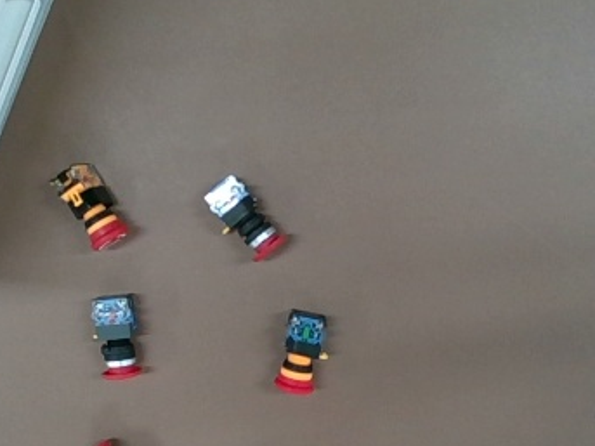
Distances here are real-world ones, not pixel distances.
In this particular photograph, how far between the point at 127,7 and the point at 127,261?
0.23 metres

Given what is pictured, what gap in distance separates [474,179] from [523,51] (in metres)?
0.12

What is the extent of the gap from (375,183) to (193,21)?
8.68 inches

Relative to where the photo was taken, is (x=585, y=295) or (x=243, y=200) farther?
(x=585, y=295)

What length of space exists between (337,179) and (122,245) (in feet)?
0.70

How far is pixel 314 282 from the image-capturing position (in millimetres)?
644

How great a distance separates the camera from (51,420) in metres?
0.65

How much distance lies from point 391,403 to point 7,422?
386 millimetres

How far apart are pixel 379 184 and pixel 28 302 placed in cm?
35.5

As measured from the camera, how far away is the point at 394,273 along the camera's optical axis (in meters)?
0.65

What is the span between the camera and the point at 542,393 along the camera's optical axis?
2.159 feet

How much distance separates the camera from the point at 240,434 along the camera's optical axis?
0.65 metres

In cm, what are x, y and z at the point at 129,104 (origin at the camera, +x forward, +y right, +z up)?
(62.8, -15.5, 10.7)

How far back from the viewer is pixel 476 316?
0.65 m

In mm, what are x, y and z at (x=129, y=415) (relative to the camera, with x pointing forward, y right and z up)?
(650, -168, -193)

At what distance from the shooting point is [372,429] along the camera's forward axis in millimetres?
656

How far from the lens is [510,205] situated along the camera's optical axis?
64.3 cm

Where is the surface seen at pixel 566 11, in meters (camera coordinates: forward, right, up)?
(0.632, 0.240, 0.187)

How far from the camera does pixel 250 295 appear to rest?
2.111 feet
